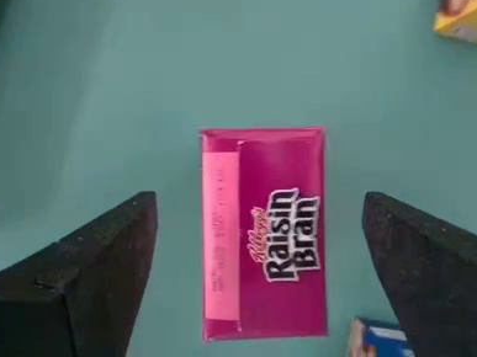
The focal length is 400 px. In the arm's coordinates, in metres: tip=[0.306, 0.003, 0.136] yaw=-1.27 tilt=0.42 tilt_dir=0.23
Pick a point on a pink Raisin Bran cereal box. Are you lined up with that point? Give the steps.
Pink Raisin Bran cereal box: at (264, 248)
Where the gripper would land: (255, 202)
Gap right in the picture ≈ 0.003 m
Gap up in the picture ≈ -0.014 m
Picture right, in the arm's axes = (cos(yaw), sin(yaw)) = (cos(-1.27), sin(-1.27)) = (0.296, -0.955)
Picture up, in the arm's axes = (-sin(yaw), cos(yaw)) = (0.955, 0.296)
Move = gap right × picture right + gap up × picture up = 0.003 × (0.296, -0.955) + (-0.014) × (0.955, 0.296) = (-0.012, -0.007) m
Goal = tip + move = (0.306, 0.003) + (-0.012, -0.007) = (0.294, -0.004) m
Length of the move = √((-0.012)² + (-0.007)²) = 0.014 m
Lined up (within 0.02 m)? 0.014 < 0.02, so yes
